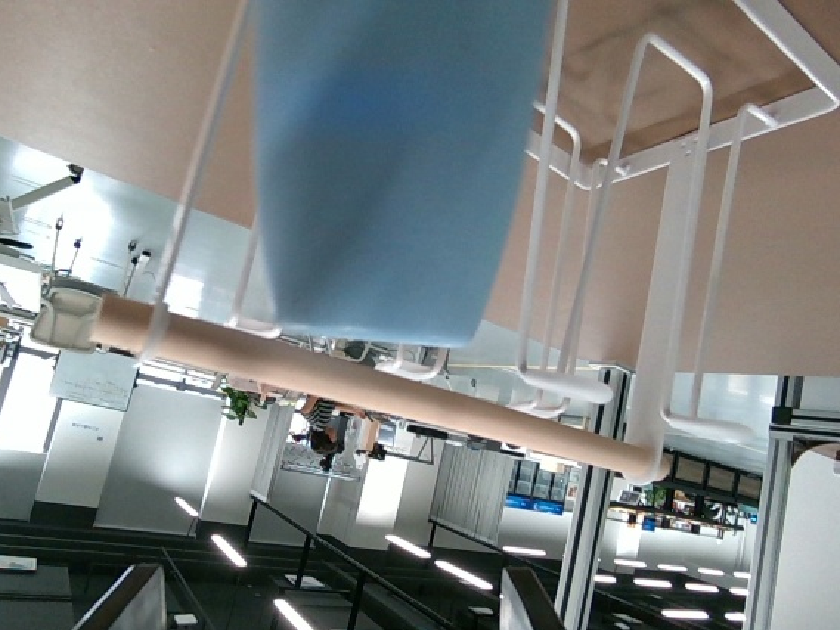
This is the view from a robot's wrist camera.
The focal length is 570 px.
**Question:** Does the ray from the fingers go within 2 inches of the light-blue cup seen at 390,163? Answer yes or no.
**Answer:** No.

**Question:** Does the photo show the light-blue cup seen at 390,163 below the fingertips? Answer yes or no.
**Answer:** No.

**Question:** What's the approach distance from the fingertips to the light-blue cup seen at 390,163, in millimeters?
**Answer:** 11 millimeters.

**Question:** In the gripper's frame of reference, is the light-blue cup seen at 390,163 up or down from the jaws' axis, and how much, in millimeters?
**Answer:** 119 millimeters up.

